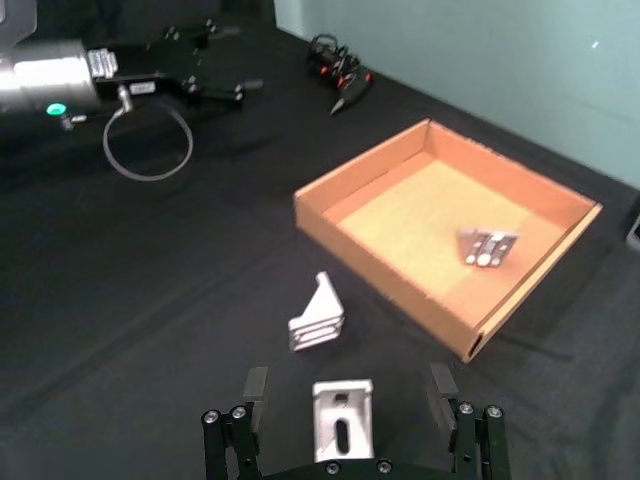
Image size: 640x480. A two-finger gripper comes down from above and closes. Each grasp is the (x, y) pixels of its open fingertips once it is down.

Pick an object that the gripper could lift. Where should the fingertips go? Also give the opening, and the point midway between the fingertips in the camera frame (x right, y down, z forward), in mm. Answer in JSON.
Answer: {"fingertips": [[459, 225], [485, 268]], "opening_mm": 52, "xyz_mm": [138, 4, 355]}

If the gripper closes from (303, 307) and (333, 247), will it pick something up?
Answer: No

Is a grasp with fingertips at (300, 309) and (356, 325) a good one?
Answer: Yes

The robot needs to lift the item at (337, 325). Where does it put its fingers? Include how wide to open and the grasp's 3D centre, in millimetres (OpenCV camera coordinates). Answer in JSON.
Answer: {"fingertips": [[297, 315], [352, 337]], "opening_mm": 46, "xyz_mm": [4, 66, 304]}

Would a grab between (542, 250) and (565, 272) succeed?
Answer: No

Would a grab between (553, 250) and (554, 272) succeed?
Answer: No

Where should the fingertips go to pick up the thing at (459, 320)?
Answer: [[527, 258], [566, 280]]

